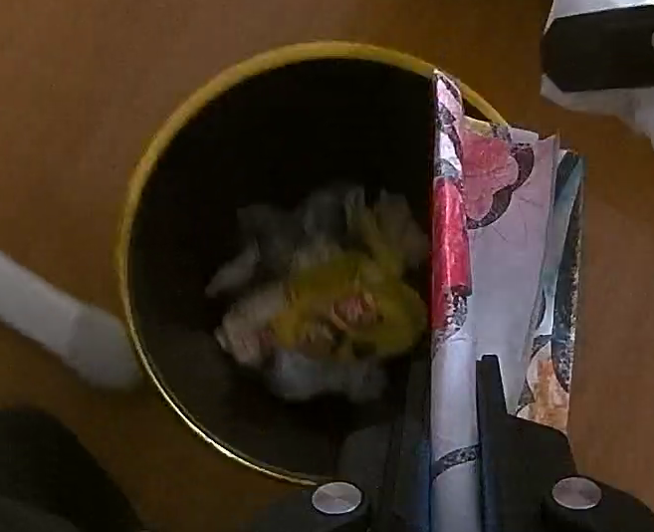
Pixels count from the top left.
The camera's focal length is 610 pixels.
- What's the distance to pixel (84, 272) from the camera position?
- I'd estimate 57 centimetres.
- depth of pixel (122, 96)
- Roughly 59 centimetres.
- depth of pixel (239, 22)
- 61 centimetres, roughly.
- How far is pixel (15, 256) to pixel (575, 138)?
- About 58 centimetres, straight-line.
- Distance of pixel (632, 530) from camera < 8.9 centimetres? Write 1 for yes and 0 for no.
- 1
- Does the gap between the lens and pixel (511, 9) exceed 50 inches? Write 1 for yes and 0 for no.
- 0
